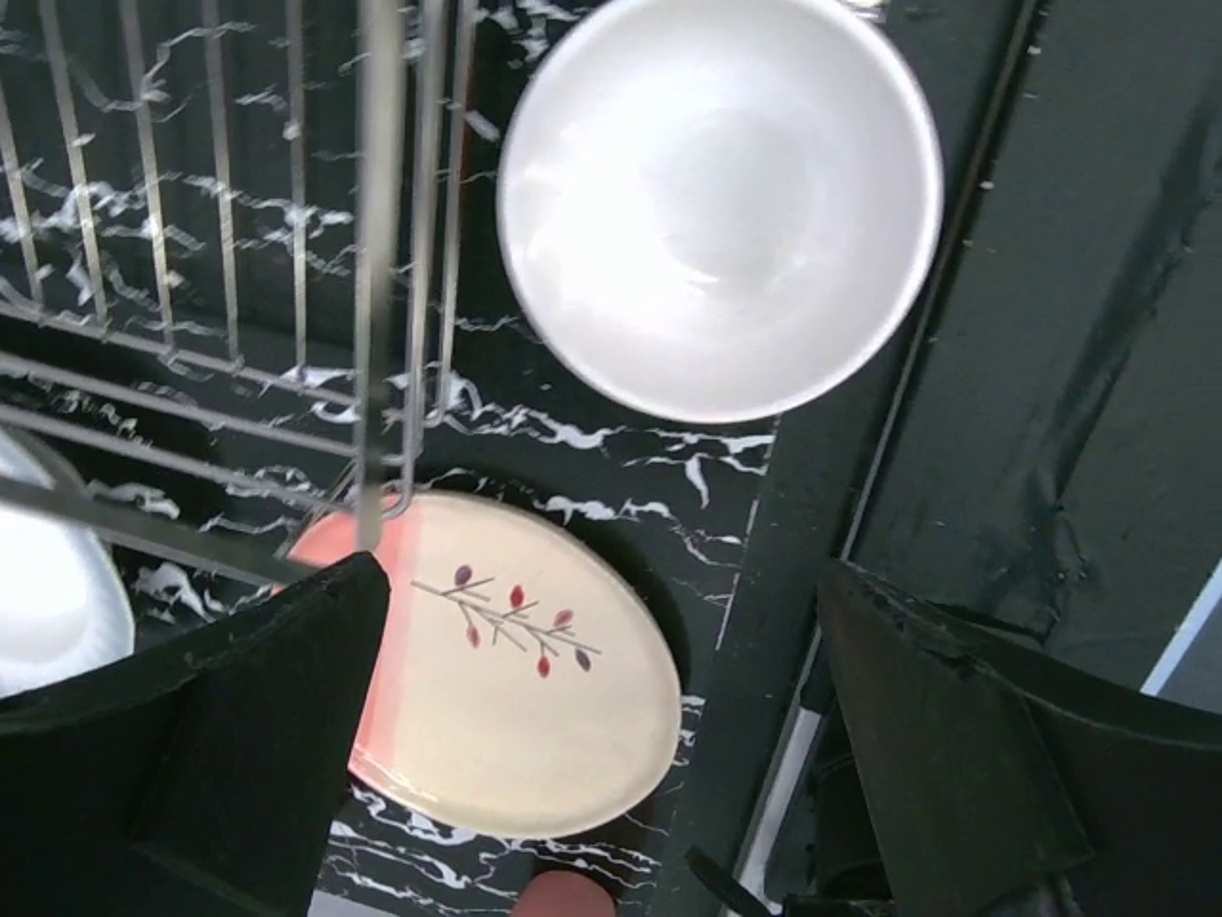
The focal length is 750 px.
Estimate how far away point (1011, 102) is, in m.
0.220
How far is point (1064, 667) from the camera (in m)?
0.087
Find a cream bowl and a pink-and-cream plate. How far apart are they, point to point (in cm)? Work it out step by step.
Cream bowl: pixel (720, 191), depth: about 22.9 cm
Pink-and-cream plate: pixel (516, 669), depth: about 35.6 cm
Gap across the image: about 19.8 cm
Depth gap = 35.6 - 22.9 = 12.7 cm
Total distance = sqrt(gap across the image^2 + depth gap^2) = sqrt(19.8^2 + 12.7^2) = 23.5 cm
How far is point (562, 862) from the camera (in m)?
0.426
